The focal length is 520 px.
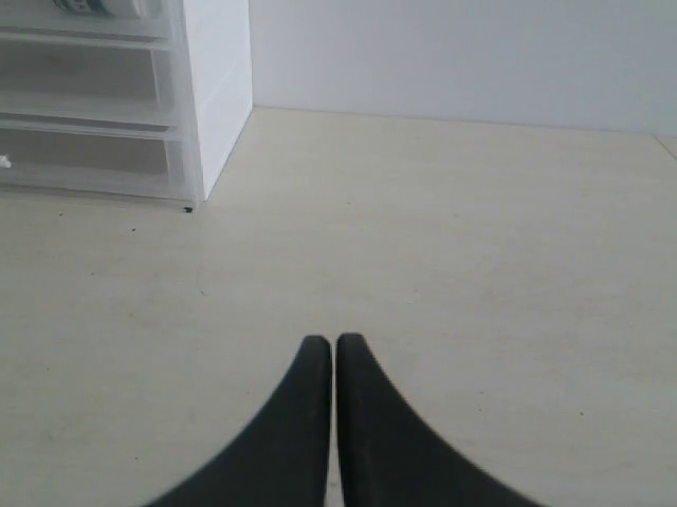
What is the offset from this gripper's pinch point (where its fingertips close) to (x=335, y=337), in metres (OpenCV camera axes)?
(0.000, 0.041, 0.237)

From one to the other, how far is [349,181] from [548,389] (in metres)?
0.28

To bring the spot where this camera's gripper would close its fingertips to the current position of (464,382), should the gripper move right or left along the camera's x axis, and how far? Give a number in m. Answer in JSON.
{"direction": "right", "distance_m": 0.082}

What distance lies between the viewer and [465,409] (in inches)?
12.41

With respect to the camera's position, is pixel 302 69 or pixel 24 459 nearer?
pixel 24 459

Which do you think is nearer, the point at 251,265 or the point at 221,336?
the point at 221,336

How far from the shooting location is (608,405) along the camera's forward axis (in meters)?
0.32

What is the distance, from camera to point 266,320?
367 mm

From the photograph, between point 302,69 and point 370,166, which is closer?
point 370,166

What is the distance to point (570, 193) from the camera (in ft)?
1.76

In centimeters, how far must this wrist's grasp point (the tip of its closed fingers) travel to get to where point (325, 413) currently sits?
3.5

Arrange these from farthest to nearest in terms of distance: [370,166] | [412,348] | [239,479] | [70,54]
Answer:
[370,166], [70,54], [412,348], [239,479]

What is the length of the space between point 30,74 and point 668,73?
660 mm

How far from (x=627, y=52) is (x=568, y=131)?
4.26 inches

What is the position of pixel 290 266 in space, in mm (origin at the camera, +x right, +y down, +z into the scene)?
(-37, 28, 417)

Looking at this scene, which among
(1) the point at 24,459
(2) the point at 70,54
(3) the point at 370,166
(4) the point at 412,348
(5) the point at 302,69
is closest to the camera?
(1) the point at 24,459

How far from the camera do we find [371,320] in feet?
1.22

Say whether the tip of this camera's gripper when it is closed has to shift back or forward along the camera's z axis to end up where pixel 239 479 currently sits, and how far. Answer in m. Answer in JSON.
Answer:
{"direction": "back", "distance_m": 0.056}

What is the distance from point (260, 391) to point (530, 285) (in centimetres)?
22.8

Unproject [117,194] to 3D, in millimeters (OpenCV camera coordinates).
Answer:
(-200, -34, 481)

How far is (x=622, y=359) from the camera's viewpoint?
35.6 cm

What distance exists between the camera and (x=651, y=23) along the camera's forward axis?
1.889 ft

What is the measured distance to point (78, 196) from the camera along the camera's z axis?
18.95 inches

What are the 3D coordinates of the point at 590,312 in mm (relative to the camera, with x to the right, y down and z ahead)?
(190, 60, 393)

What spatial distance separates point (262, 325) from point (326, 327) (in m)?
0.04

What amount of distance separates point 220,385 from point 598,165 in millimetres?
485

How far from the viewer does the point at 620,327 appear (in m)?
0.38
